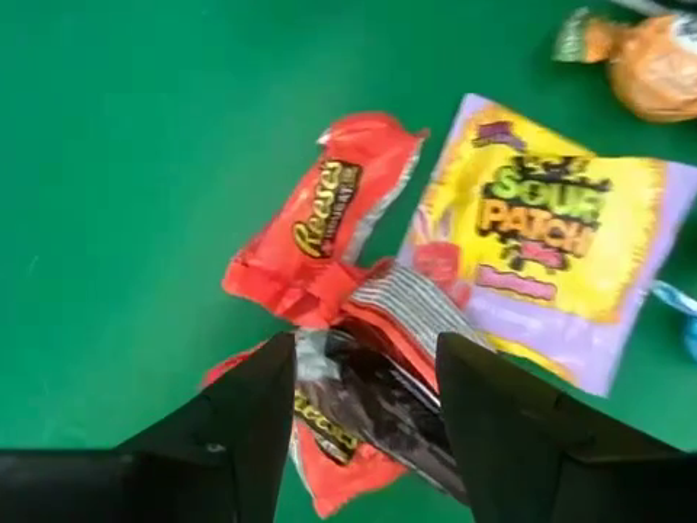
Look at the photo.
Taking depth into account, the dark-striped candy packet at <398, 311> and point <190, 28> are 0.127 meters apart.
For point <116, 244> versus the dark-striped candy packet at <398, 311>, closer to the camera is the dark-striped candy packet at <398, 311>.
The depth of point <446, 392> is 0.103 meters.
